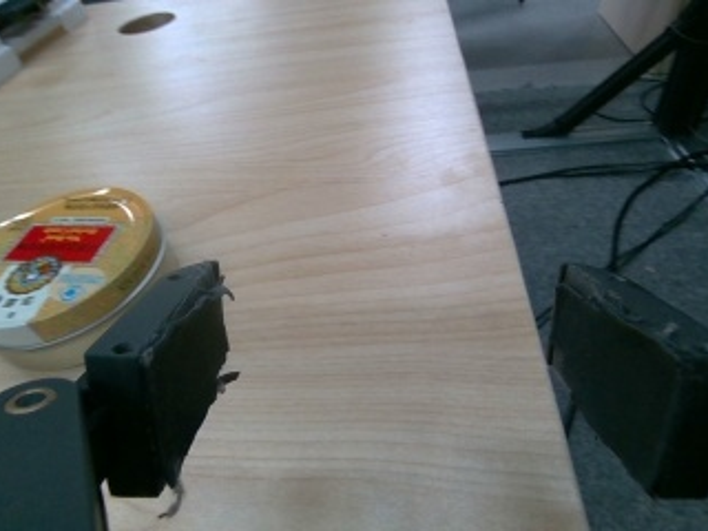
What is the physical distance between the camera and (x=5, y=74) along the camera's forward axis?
35.3cm

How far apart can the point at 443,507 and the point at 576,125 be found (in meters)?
1.26

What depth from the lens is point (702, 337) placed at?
0.07 metres

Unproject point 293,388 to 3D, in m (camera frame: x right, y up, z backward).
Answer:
(-0.018, -0.035, -0.139)

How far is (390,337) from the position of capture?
0.15m

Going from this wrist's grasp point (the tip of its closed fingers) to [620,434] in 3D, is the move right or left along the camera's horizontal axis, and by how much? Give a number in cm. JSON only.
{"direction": "right", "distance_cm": 3.5}

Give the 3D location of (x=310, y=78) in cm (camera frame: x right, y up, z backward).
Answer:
(-2.6, 11.1, -28.4)

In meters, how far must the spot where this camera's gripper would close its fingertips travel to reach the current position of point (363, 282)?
0.05

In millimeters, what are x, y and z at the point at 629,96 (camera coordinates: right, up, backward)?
(740, 455, -1292)

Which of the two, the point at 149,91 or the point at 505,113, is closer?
the point at 149,91

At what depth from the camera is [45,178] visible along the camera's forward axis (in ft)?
0.80

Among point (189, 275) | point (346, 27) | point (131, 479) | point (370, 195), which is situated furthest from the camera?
point (346, 27)

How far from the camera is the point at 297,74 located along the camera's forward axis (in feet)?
0.96

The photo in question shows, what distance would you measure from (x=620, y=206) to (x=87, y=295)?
3.570 ft

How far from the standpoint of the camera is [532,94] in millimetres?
1355

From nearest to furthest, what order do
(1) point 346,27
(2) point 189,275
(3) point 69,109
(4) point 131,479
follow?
(4) point 131,479
(2) point 189,275
(3) point 69,109
(1) point 346,27

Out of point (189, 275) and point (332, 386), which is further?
point (332, 386)

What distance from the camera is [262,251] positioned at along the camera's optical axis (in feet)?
0.60

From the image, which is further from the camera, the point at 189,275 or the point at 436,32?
the point at 436,32

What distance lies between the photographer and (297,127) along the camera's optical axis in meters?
0.24

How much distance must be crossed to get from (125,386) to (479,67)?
5.375 ft

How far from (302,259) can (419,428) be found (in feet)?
0.25

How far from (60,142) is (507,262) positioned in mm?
253

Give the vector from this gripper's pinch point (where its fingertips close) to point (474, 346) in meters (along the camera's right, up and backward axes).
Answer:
(0.028, -0.017, -0.029)

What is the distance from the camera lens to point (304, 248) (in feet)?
0.59

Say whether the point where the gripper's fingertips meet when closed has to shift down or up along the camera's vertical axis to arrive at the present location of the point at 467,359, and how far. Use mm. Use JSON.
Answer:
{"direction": "down", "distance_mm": 21}

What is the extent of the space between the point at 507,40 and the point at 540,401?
1758 millimetres
